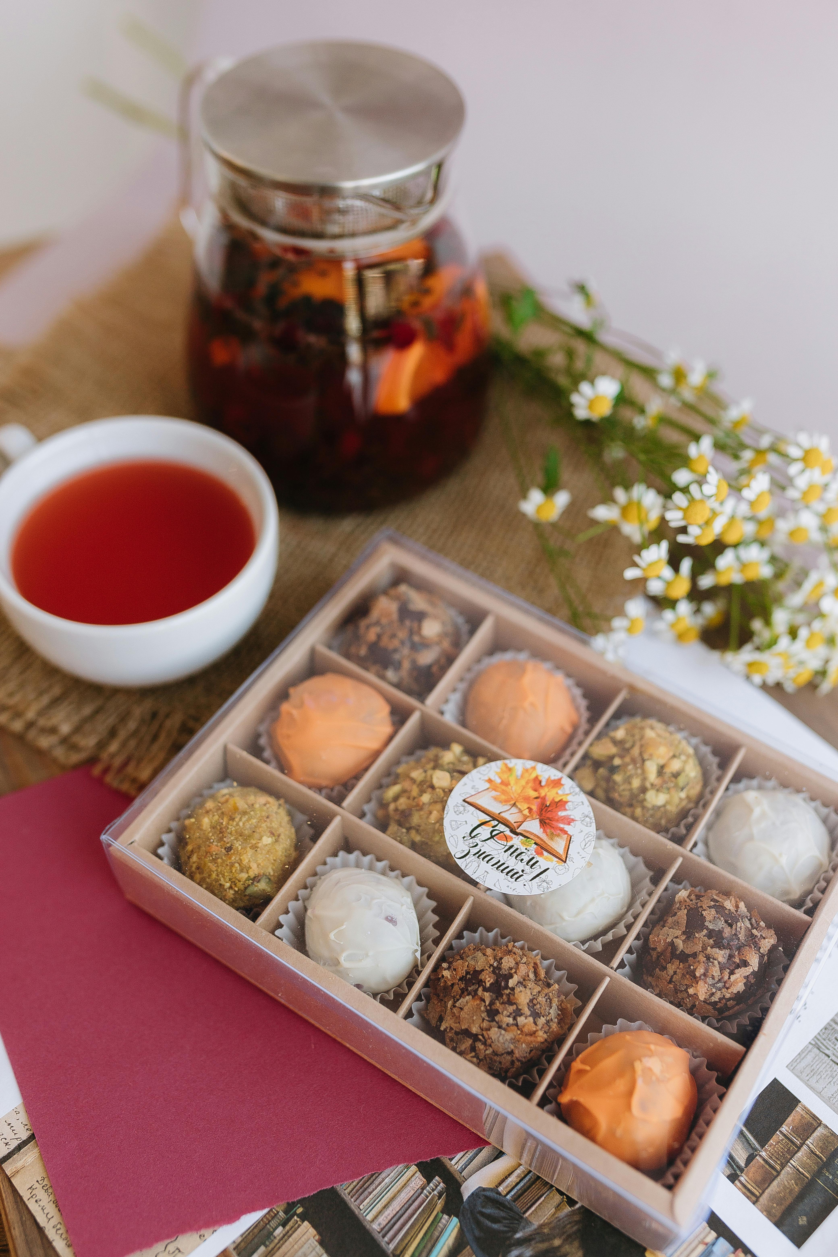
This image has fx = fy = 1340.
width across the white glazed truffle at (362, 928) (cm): 3.4
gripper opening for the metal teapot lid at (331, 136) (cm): 7.6
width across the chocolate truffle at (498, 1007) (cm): 3.5
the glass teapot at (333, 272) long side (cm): 14.7
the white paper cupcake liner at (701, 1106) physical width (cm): 3.9
